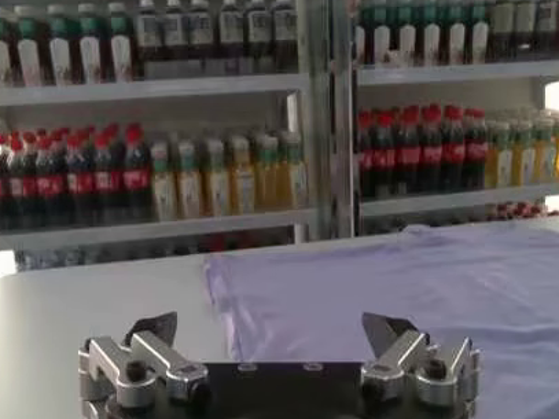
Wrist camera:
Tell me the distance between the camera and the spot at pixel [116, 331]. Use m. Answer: around 0.45 m
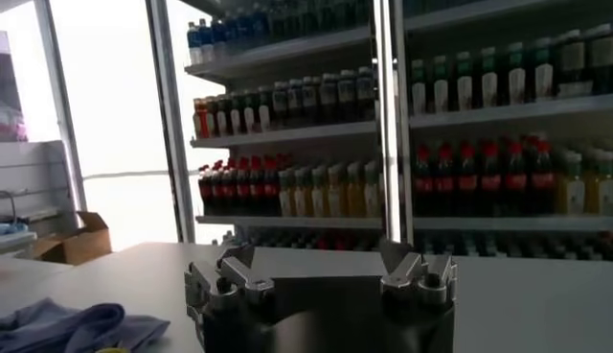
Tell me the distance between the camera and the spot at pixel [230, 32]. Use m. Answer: around 1.39 m
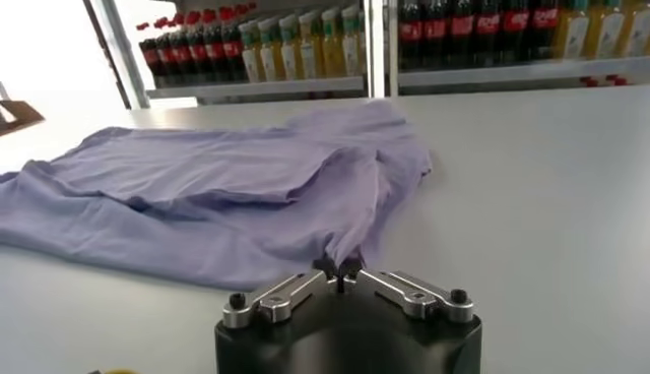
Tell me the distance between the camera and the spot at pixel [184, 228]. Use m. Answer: around 0.31 m
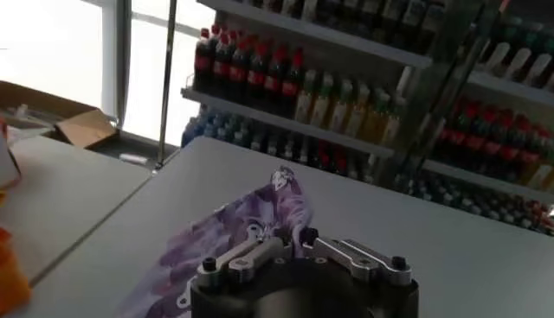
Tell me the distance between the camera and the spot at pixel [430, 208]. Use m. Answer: around 0.64 m
